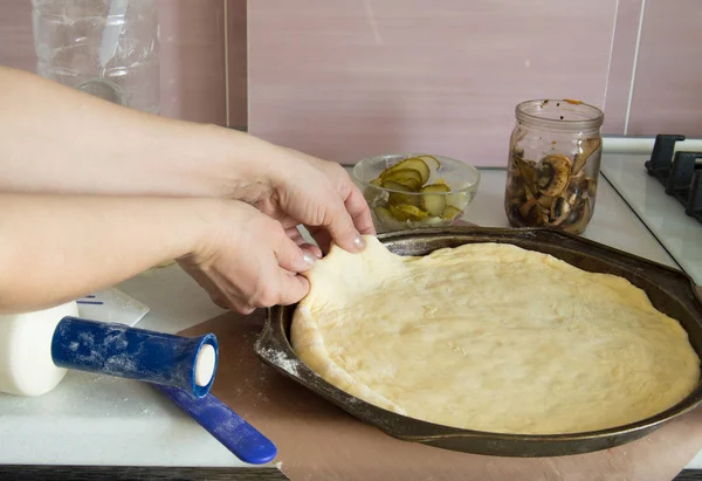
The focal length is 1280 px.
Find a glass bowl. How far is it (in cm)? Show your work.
Position in the image: (415, 190)
Edge pixels: (356, 183), (476, 191)
Size in the image = √((476 − 356)² + (191 − 183)²) = 120 px
True size ≈ 11.3 cm
Depth = focal length × true size / size in the image = 1280 × 11.3 / 120 = 120.5 cm
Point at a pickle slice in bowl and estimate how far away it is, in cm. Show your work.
Position in the image: (408, 166)
Edge pixels: (380, 173), (429, 170)
Size in the image = √((429 − 380)² + (173 − 170)²) = 49 px
True size ≈ 4.7 cm
Depth = focal length × true size / size in the image = 1280 × 4.7 / 49 = 122.8 cm
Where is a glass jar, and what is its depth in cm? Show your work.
Position in the image: (553, 165)
Edge pixels: (545, 226), (562, 100)
Size in the image = √((562 − 545)² + (226 − 100)²) = 127 px
True size ≈ 11.8 cm
Depth = focal length × true size / size in the image = 1280 × 11.8 / 127 = 118.9 cm
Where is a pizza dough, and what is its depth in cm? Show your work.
Position in the image: (491, 338)
Edge pixels: (295, 314), (699, 366)
Size in the image = √((699 − 295)² + (366 − 314)²) = 407 px
True size ≈ 32.3 cm
Depth = focal length × true size / size in the image = 1280 × 32.3 / 407 = 101.6 cm
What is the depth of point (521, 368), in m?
0.988
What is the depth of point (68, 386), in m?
0.980
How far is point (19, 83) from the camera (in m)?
0.952
